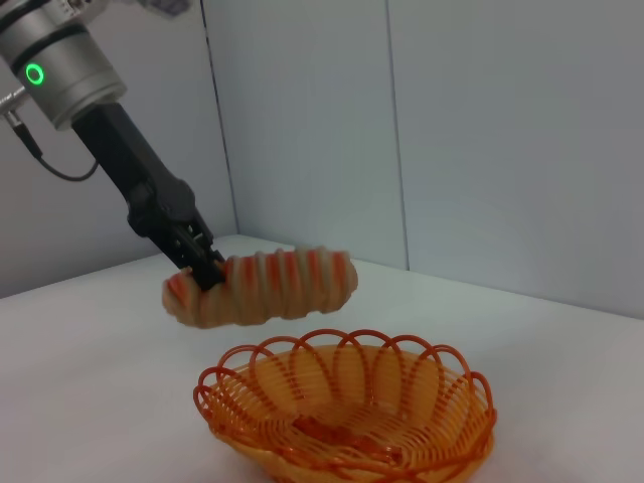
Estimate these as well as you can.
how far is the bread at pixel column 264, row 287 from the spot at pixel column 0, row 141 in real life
567 mm.
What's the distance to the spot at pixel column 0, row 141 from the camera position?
800 mm.
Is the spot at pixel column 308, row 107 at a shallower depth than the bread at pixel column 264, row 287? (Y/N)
N.
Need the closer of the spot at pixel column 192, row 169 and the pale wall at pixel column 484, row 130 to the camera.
The pale wall at pixel column 484, row 130.
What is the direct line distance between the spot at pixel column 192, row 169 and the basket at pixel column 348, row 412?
644 mm.
